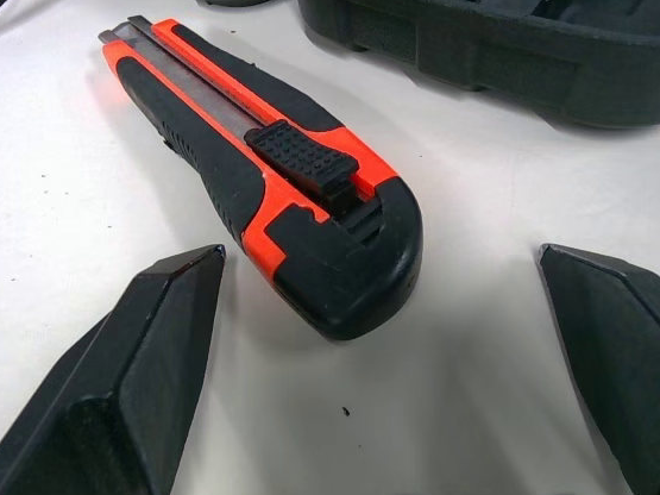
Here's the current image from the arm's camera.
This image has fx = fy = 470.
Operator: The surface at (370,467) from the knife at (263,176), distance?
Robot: The distance is about 6.4 cm.
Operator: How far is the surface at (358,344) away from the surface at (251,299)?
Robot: 2.6 cm or so.
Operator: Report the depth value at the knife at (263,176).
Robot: 10.8 cm or so.
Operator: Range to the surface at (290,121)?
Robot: I'd estimate 11.9 cm.
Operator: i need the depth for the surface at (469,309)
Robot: Approximately 9.8 cm.
